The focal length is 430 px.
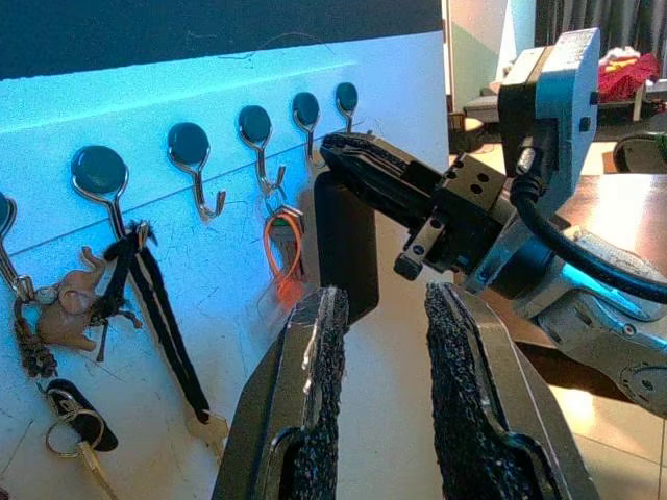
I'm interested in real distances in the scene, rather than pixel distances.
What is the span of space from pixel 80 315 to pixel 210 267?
0.066 metres

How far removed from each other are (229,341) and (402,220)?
0.381ft

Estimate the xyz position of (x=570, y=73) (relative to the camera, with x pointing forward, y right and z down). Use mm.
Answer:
(150, 84, -62)

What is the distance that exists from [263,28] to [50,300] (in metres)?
0.171

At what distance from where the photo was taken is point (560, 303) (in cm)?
22.1

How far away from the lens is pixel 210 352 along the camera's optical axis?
0.217m

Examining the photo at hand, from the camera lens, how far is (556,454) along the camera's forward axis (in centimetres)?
6.2

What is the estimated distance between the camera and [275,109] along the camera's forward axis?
23.7 cm

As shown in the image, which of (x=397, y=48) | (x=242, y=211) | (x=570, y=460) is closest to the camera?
(x=570, y=460)

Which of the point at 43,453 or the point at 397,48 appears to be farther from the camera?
the point at 397,48

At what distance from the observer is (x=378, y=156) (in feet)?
0.783

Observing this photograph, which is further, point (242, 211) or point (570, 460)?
point (242, 211)

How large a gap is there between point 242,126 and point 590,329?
0.206 metres

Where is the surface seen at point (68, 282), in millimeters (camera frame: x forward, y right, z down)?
(156, -99, 13)

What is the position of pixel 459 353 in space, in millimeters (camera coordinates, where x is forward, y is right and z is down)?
(83, 24, 21)

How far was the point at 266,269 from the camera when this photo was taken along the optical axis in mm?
244

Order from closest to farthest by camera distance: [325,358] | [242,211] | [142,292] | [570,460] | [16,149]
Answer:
[570,460], [325,358], [16,149], [142,292], [242,211]

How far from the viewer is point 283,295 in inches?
9.93

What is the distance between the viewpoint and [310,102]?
25.5 centimetres

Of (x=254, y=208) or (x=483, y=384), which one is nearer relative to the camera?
(x=483, y=384)

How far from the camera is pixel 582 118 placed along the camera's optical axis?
0.163 meters

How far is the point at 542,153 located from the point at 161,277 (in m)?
0.164

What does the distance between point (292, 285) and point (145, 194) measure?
4.09 inches
